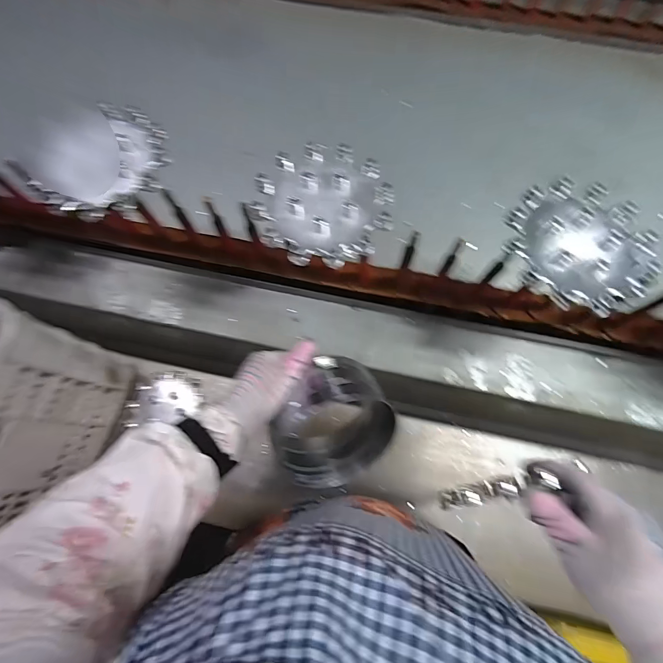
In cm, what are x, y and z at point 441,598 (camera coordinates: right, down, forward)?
(6.3, 15.3, 21.5)

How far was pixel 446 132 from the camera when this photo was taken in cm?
73.2

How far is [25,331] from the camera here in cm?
46.0

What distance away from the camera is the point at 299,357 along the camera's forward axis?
45.3 cm

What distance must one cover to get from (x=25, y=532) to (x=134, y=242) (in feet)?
1.389

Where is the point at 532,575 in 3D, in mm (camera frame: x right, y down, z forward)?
(315, 384, 588)

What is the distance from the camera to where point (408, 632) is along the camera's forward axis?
0.614 ft

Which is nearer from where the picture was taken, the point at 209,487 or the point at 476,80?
the point at 209,487

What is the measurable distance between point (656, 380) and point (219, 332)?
61.9 cm

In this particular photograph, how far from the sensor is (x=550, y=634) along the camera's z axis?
213 mm

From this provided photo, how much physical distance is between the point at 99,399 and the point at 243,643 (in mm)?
607

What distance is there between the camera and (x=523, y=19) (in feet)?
2.390

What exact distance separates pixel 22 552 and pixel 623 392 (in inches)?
26.82

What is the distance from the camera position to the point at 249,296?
572 mm

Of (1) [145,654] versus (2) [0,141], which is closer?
(1) [145,654]

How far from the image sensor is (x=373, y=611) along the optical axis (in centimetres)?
19.6

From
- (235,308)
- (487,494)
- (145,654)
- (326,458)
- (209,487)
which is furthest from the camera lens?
(487,494)

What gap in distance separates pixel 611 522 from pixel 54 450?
698 millimetres

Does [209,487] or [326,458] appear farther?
[326,458]

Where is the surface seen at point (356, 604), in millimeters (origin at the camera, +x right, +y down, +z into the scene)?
(13, 144, 197)

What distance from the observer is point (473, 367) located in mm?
533

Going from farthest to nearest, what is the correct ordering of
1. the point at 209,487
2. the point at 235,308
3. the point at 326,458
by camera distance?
the point at 235,308
the point at 326,458
the point at 209,487

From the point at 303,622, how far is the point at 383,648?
0.045 meters
